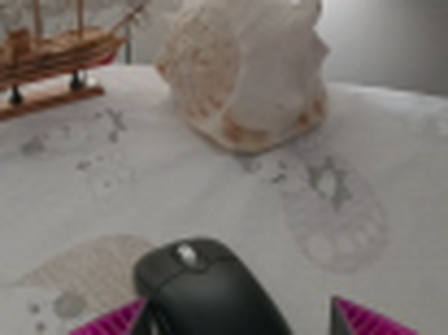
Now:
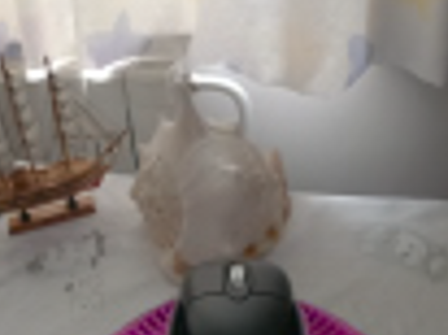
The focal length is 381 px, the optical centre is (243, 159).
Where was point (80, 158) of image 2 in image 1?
[94, 27]
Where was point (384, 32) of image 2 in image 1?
out of view
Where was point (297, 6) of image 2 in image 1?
out of view
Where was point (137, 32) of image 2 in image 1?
out of view
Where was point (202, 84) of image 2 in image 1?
out of view
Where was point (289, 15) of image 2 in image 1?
out of view
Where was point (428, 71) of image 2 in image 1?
out of view
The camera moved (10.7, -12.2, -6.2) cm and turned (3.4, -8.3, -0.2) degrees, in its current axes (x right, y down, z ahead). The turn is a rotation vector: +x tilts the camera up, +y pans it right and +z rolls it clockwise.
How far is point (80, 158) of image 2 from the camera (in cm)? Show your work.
In image 1: (94, 27)
Lens distortion: too large to triangulate
Depth by eye: about 46.3 cm
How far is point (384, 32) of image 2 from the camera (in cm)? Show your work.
In image 1: out of view, so can't triangulate
Depth by eye: about 60.6 cm
